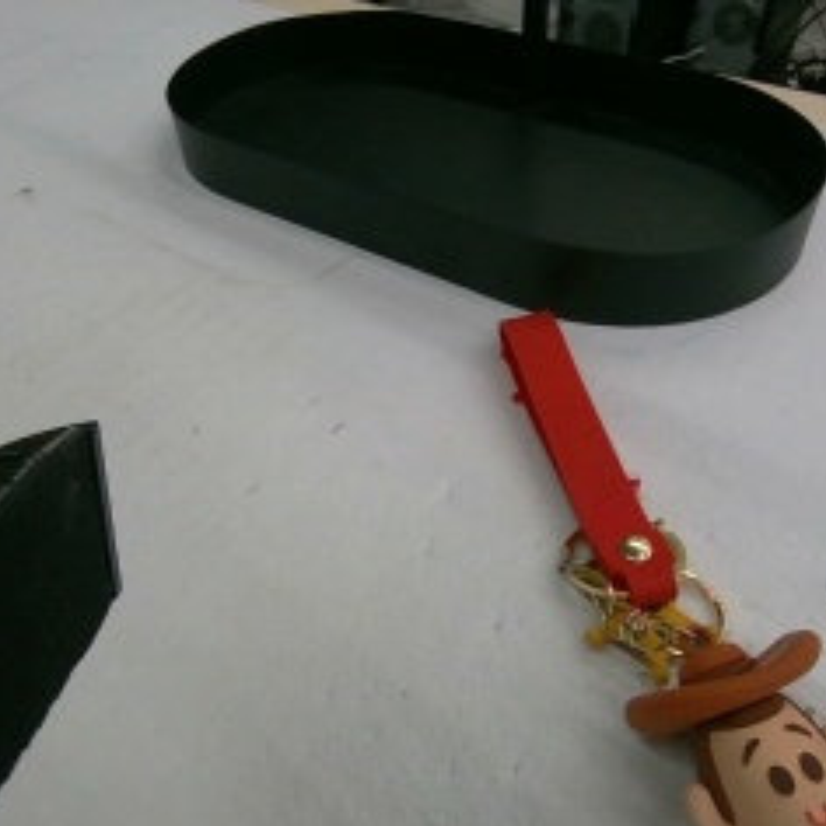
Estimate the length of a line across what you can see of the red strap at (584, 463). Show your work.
True span ≈ 1.6 cm
Edge pixels: (562, 475), (612, 449)
Span in pixels = √((612 − 562)² + (475 − 449)²) = 56 px
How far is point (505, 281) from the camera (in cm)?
26.5
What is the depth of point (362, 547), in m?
0.201
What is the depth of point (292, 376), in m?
0.250
